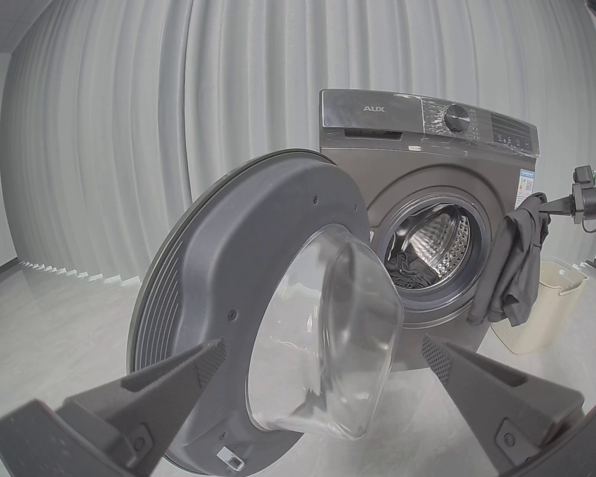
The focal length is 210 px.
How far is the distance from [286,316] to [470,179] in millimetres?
513

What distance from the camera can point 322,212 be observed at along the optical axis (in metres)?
0.223

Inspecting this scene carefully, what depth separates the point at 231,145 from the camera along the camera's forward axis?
3.009 feet

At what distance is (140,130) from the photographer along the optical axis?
87.4cm

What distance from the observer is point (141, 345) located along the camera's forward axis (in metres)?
0.103

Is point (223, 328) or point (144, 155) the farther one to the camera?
point (144, 155)

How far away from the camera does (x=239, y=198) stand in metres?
0.143

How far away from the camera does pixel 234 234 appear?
13.0 cm

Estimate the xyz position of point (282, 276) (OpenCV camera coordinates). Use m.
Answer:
(-0.014, 0.033, 0.181)

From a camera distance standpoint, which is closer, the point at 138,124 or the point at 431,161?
the point at 431,161

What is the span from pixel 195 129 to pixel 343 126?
0.803 meters

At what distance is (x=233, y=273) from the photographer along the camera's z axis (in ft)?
0.440

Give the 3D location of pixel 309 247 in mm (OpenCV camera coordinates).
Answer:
(12, 9, 213)

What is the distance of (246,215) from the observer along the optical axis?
137 mm

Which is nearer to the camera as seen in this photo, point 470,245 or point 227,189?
point 227,189

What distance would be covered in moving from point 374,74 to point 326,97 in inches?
27.59

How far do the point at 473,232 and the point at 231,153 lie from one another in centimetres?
101.1

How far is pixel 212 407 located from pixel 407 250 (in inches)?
31.33

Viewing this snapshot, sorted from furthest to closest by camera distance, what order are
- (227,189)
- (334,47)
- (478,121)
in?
(334,47) → (478,121) → (227,189)

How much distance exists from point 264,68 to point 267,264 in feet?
3.227

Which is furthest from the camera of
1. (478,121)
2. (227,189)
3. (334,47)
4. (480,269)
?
(334,47)

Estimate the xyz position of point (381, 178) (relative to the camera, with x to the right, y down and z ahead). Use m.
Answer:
(0.177, -0.131, 0.415)

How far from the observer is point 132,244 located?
116.3cm
